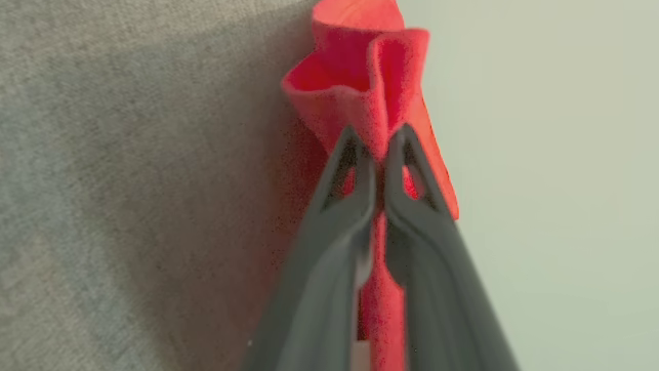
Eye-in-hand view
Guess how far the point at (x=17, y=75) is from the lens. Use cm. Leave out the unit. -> 10.3
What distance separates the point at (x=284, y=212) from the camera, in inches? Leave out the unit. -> 8.0
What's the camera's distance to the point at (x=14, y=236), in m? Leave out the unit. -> 0.106
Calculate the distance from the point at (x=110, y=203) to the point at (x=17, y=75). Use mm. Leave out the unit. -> 37
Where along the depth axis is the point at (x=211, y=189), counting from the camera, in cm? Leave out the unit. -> 16.2
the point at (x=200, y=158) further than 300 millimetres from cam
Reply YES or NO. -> NO
